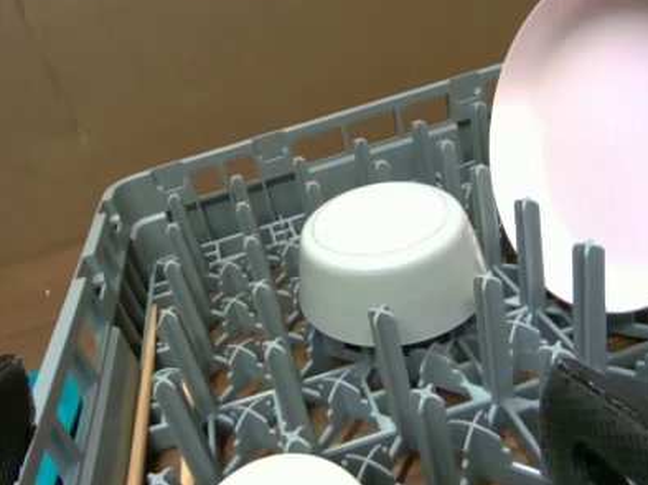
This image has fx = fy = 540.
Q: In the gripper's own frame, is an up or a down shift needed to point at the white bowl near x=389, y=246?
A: Down
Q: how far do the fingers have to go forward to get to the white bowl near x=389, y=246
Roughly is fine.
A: About 18cm
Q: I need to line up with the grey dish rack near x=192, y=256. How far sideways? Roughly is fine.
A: 8cm left
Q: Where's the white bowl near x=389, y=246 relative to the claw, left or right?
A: Right
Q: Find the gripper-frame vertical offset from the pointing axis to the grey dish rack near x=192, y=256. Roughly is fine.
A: 17cm down
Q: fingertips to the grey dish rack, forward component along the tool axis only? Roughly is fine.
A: About 33cm
